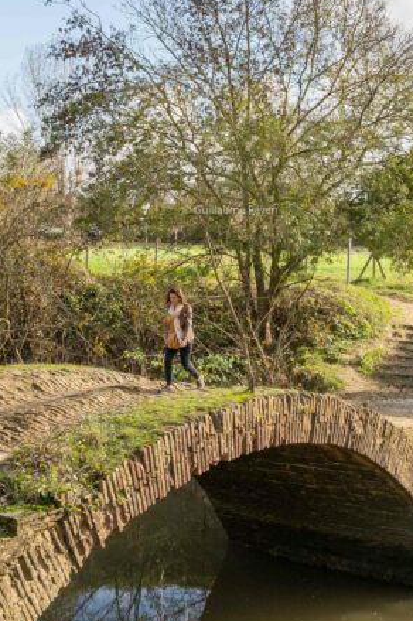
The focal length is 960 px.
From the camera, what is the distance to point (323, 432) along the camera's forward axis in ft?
35.0

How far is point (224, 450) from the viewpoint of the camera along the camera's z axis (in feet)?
31.1

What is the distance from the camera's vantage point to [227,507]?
14.4 metres

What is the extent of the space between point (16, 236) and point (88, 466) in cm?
781

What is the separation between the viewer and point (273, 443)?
33.5 feet

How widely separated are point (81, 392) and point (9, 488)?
3.30 metres

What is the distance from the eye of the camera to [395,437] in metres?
11.8

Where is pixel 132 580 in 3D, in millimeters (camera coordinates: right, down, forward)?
(-998, 3630, 13505)

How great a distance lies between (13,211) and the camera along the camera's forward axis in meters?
15.5

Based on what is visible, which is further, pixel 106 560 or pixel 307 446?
pixel 106 560

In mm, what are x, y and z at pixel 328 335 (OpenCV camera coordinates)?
(2607, 517, 20499)

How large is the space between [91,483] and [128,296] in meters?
9.23

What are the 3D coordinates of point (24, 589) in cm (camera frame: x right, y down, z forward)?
(-140, 213, 770)

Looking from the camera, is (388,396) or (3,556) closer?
(3,556)

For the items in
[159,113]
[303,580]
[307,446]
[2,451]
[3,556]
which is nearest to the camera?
[3,556]

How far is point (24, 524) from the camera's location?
775cm

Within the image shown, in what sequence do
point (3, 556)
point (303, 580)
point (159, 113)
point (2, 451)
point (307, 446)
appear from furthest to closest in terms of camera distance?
point (159, 113), point (303, 580), point (307, 446), point (2, 451), point (3, 556)

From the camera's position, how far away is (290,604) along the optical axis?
13001mm

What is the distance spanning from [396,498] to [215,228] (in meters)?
6.64

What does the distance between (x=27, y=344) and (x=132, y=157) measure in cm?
381

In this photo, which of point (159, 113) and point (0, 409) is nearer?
point (0, 409)

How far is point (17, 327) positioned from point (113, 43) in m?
5.45

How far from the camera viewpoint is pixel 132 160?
16.9 metres
